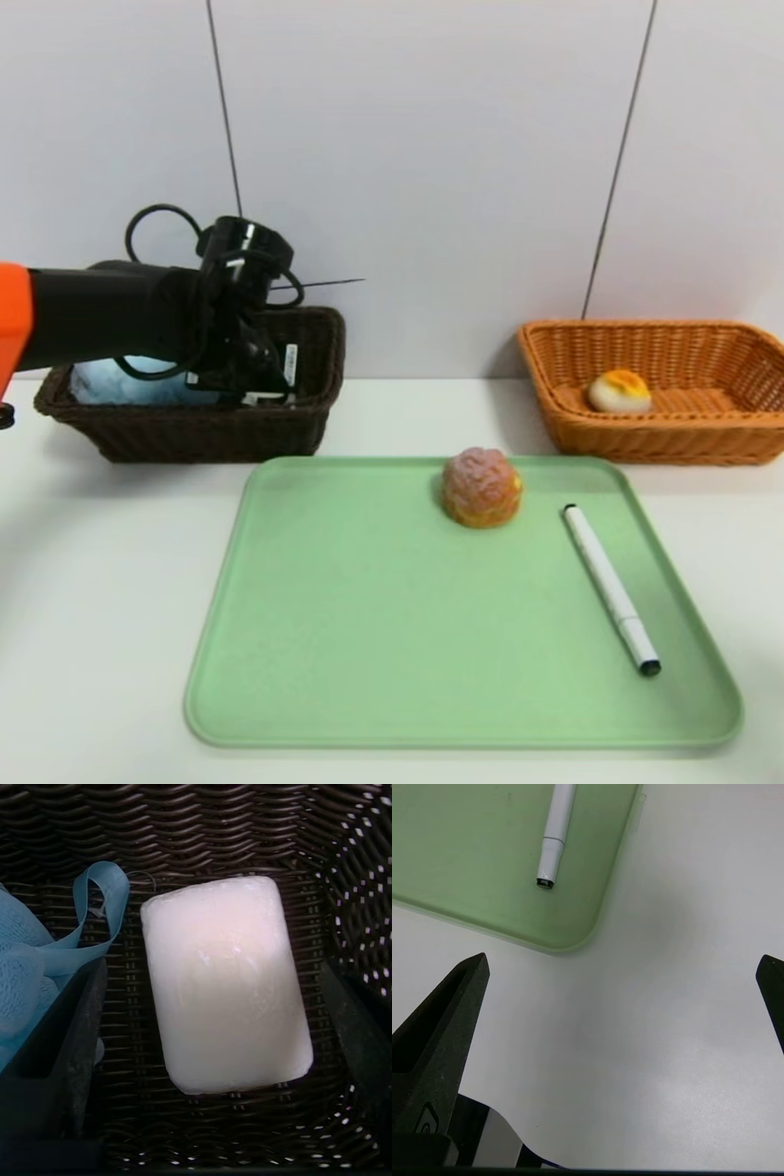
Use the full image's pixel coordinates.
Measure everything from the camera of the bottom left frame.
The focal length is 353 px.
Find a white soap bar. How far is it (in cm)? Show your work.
Location: (227, 982)
Opposite edges: (205, 883), (245, 1090)
Apparent size = √((245 − 205)² + (1090 − 883)²) = 211 px
Physical size ≈ 8.6 cm
Depth = focal length × physical size / apparent size = 353 × 8.6 / 211 = 14.4 cm
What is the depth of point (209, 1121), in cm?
16.8
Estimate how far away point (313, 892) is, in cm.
17.2
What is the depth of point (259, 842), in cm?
16.6
